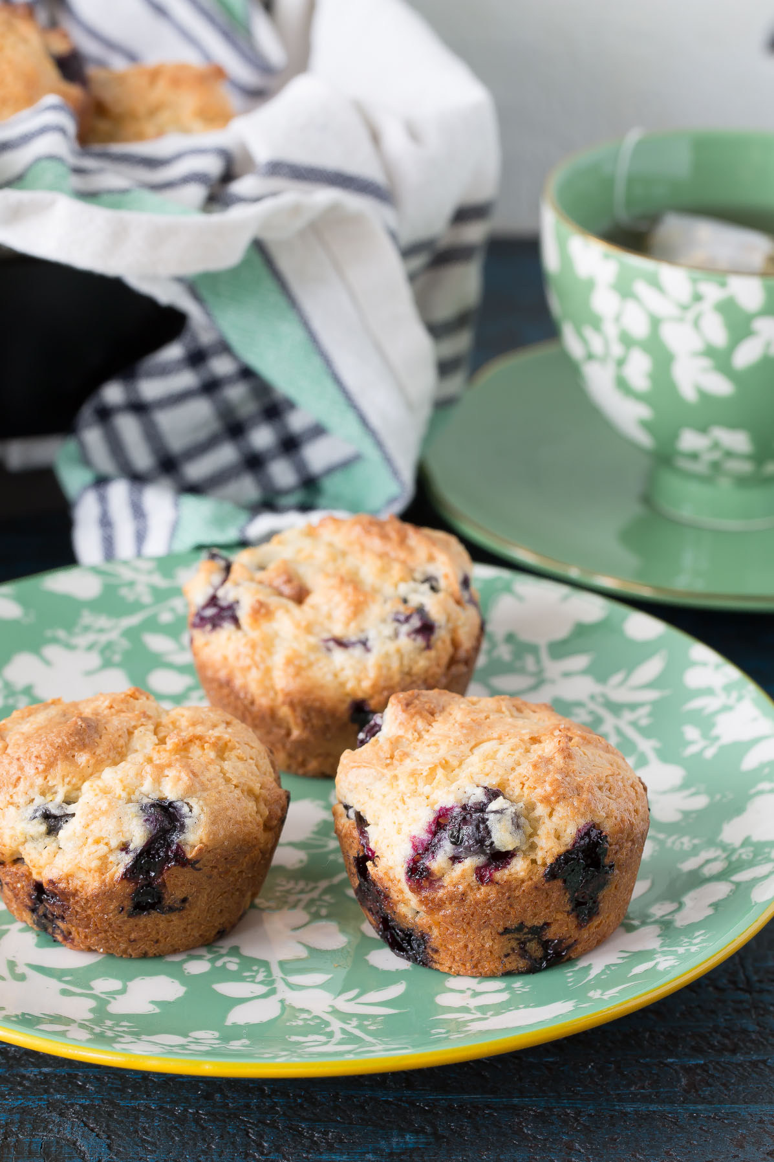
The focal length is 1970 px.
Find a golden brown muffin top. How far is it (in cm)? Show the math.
Pixel: (482, 779)
Edges: (338, 772), (643, 785)
Apparent span = sqrt((643 - 338)^2 + (785 - 772)^2) = 305 px
True span ≈ 6.9 cm
Depth = focal length * true span / apparent span = 1970 * 6.9 / 305 = 44.6 cm
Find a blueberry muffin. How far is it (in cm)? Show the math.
Pixel: (489, 832)
Edges: (336, 781), (634, 881)
Apparent span = sqrt((634 - 336)^2 + (881 - 781)^2) = 314 px
True span ≈ 7.0 cm
Depth = focal length * true span / apparent span = 1970 * 7.0 / 314 = 43.9 cm
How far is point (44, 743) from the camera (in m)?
0.449
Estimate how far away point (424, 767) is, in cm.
44.5
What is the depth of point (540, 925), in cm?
43.5
